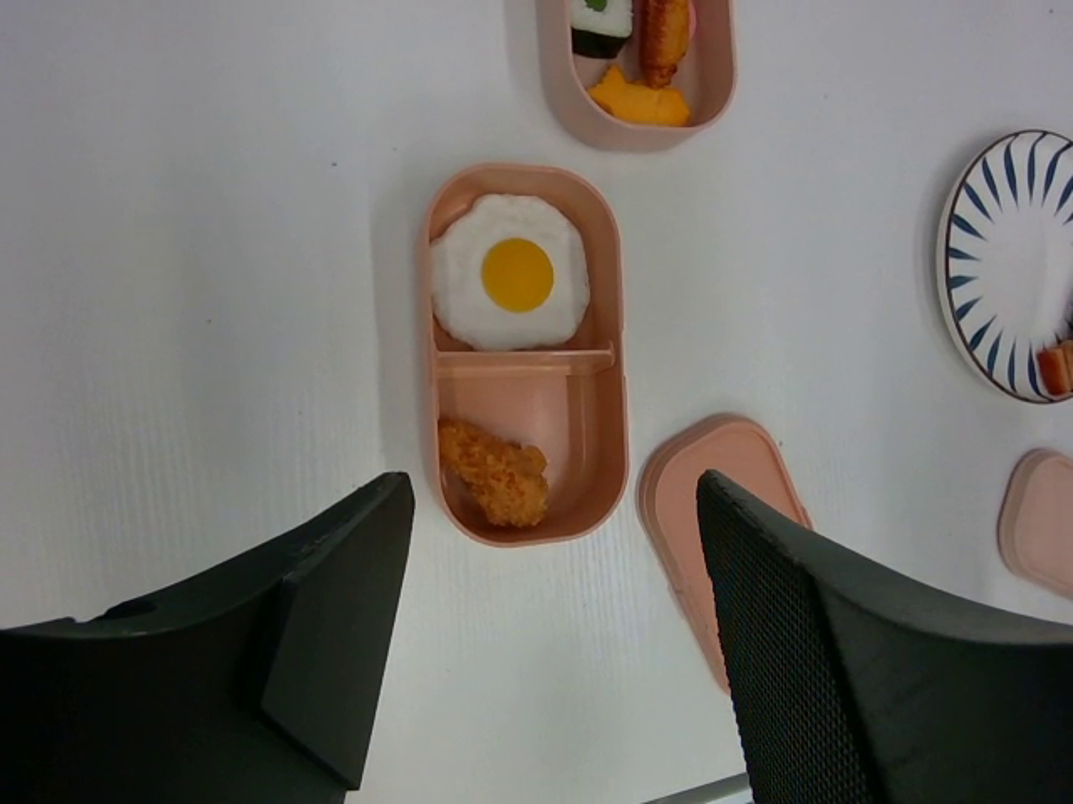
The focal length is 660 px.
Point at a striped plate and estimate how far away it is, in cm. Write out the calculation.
Location: (1003, 267)
Edges: (1005, 138), (1005, 392)
Apparent span = 392 - 138 = 254 px
Real span: about 18.7 cm
Distance = focal length * real span / apparent span = 660 * 18.7 / 254 = 48.6 cm
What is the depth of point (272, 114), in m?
0.322
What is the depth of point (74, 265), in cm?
29.6
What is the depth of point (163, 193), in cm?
30.7
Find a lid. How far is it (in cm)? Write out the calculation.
Location: (1036, 506)
Edges: (1036, 451), (1036, 583)
Apparent span = 583 - 451 = 132 px
Real span: about 10.2 cm
Distance = focal length * real span / apparent span = 660 * 10.2 / 132 = 51.0 cm
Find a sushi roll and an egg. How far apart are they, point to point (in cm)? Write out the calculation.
Sushi roll: at (601, 24), depth: about 35.0 cm
Egg: at (508, 260), depth: about 34.9 cm
Offset across the image: about 13.7 cm
Depth offset = 35.0 - 34.9 = 0.1 cm
Distance = sqrt(offset across the image^2 + depth offset^2) = sqrt(13.7^2 + 0.1^2) = 13.7 cm
